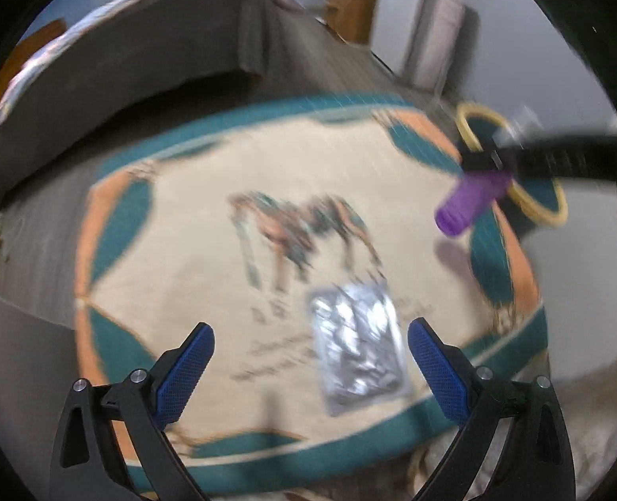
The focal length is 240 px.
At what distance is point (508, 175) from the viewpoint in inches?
4.43

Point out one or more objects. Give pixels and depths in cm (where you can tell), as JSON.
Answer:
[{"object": "crumpled clear plastic packet", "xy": [356, 343]}, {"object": "bin", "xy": [544, 216]}, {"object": "purple bottle", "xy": [472, 203], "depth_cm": 15.1}]

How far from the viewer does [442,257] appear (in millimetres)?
211

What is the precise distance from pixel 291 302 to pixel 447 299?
0.139m

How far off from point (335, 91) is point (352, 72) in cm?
25.8

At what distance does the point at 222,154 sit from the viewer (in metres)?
0.258

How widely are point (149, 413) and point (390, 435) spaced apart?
0.563ft

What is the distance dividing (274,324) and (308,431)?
0.292 feet

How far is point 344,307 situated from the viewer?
7.48 inches

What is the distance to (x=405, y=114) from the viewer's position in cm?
30.6

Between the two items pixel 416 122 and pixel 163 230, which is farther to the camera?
pixel 416 122

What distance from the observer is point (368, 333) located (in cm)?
17.9

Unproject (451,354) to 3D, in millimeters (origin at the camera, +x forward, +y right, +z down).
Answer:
(77, 56, 40)

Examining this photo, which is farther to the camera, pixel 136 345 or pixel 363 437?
pixel 136 345

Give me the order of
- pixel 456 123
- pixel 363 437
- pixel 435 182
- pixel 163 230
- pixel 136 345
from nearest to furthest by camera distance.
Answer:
1. pixel 363 437
2. pixel 136 345
3. pixel 163 230
4. pixel 435 182
5. pixel 456 123

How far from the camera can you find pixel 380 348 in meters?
0.173

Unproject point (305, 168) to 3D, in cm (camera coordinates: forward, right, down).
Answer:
(25.5, -0.4, -9.0)

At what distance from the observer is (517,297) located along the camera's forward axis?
7.25 inches
